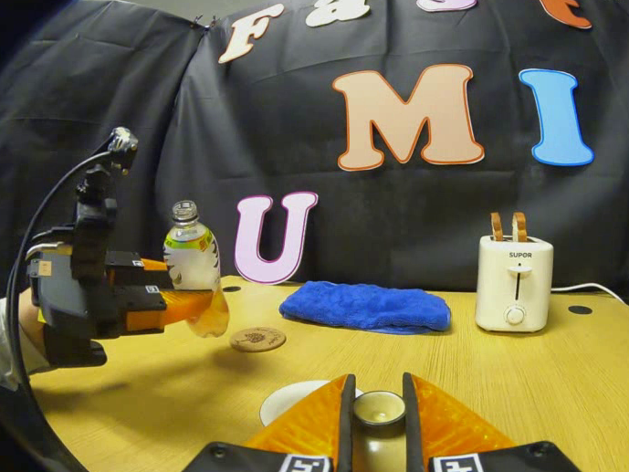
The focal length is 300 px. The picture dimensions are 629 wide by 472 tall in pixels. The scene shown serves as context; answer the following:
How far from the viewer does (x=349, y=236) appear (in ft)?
2.840

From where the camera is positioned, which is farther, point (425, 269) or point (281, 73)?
point (281, 73)

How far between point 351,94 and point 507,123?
46.5 cm

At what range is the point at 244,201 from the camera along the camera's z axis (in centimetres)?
104.5

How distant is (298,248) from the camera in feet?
3.077

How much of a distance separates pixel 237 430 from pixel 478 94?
0.905 m

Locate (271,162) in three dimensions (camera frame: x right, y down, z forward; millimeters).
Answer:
(-158, -287, 987)

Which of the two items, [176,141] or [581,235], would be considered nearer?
[581,235]

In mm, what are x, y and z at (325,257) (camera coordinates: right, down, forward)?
(34, 78, 921)

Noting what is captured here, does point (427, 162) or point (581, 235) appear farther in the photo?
point (427, 162)

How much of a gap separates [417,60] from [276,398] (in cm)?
94.4

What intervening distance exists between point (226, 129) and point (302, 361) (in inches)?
40.45

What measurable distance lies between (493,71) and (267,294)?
0.957 meters

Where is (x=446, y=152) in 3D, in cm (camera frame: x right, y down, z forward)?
(33.2, -25.5, 67.4)

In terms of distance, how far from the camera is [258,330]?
0.519 meters

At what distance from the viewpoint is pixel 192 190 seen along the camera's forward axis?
1172 millimetres

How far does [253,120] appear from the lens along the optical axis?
1022mm

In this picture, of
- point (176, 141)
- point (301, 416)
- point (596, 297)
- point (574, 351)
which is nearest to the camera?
point (301, 416)

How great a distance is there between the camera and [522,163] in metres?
0.564

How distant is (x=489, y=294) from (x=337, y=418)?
0.428 m

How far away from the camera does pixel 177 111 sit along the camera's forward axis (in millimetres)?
1178

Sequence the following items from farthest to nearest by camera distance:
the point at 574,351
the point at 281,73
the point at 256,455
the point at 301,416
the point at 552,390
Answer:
the point at 281,73, the point at 574,351, the point at 552,390, the point at 301,416, the point at 256,455

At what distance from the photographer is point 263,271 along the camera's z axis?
0.993m
